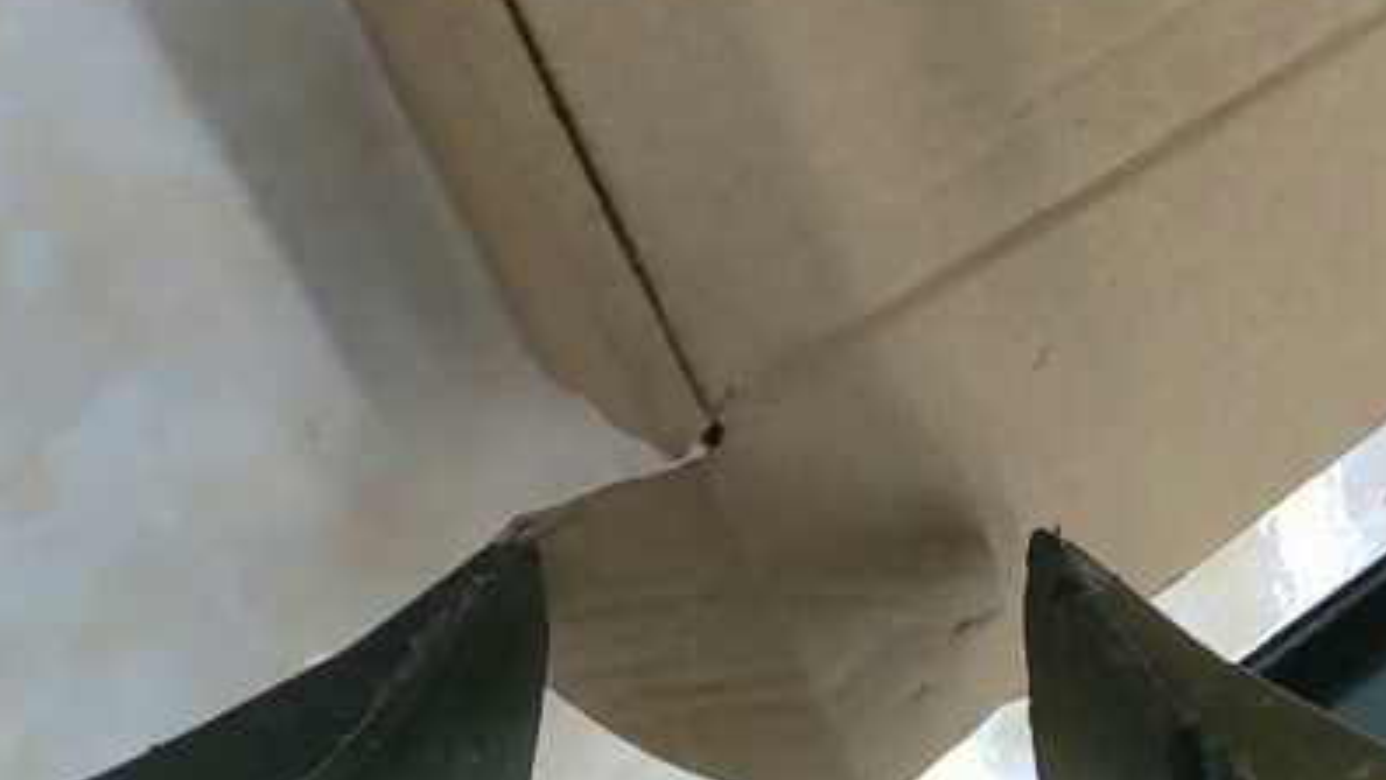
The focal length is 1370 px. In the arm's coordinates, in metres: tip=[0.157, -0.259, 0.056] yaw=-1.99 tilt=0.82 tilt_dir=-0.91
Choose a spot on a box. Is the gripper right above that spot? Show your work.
Box: at (1006, 40)
Where the gripper would land: (779, 576)
Error right in the picture ≈ 0.023 m
Error up in the picture ≈ 0.057 m
Picture right, in the arm's axes = (cos(yaw), sin(yaw)) = (cos(-1.99), sin(-1.99)) = (-0.407, -0.913)
Picture up, in the arm's axes = (-sin(yaw), cos(yaw)) = (0.913, -0.407)
Move = error right · picture right + error up · picture up = 0.023 · (-0.407, -0.913) + 0.057 · (0.913, -0.407) = (0.043, -0.044) m
New position = tip + move = (0.157, -0.259) + (0.043, -0.044) = (0.200, -0.303) m
Distance to move = √(0.043² + (-0.044)²) = 0.062 m
Lined up (within 0.02 m)? 0.062 ≥ 0.02, so no
